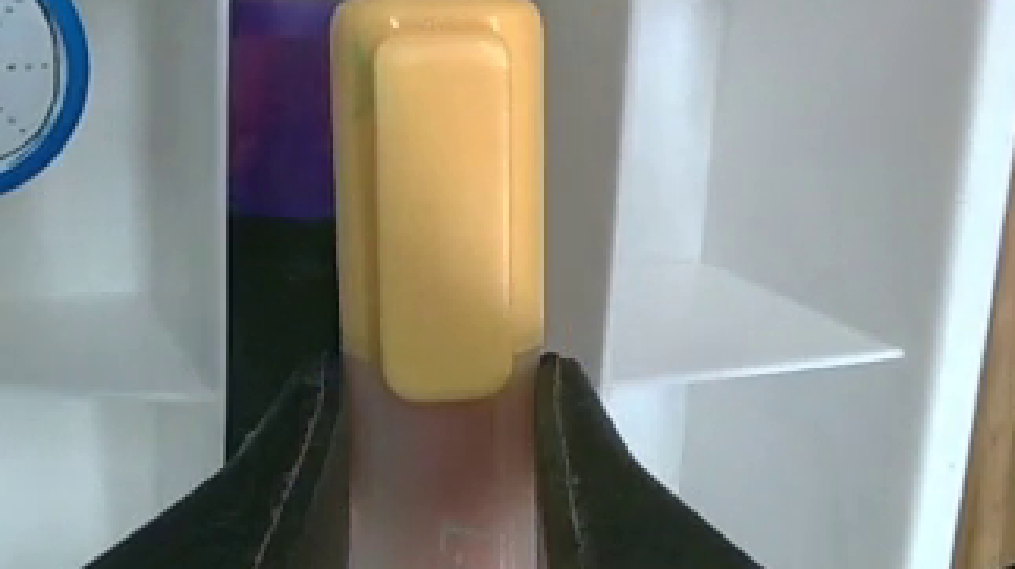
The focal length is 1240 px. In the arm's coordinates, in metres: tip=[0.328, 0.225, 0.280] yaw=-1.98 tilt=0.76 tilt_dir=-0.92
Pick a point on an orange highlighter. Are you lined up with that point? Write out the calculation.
Orange highlighter: at (438, 83)
Spot straight below the gripper: (448, 386)
Error right in the picture ≈ -0.006 m
Error up in the picture ≈ 0.039 m
Picture right, in the arm's axes = (cos(yaw), sin(yaw)) = (cos(-1.98), sin(-1.98)) = (-0.398, -0.917)
Picture up, in the arm's axes = (-sin(yaw), cos(yaw)) = (0.917, -0.398)
Move = error right × picture right + error up × picture up = -0.006 × (-0.398, -0.917) + 0.039 × (0.917, -0.398) = (0.038, -0.010) m
New position = tip + move = (0.328, 0.225) + (0.038, -0.010) = (0.366, 0.215) m
Length of the move = √(0.038² + (-0.010)²) = 0.039 m
Lined up (within 0.02 m)? 0.039 ≥ 0.02, so no
